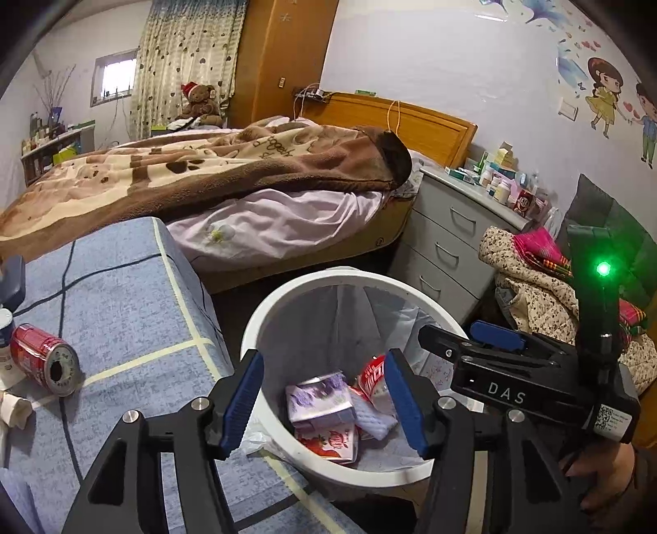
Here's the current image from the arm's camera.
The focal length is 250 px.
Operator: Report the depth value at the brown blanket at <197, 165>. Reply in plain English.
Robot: The brown blanket at <197, 165> sits about 69.8 cm away.
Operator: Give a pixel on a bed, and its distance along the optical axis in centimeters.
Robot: <247, 185>, 54.4 cm
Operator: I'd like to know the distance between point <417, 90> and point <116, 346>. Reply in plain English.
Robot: Looks like 161.2 cm.
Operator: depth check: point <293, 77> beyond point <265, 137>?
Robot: yes
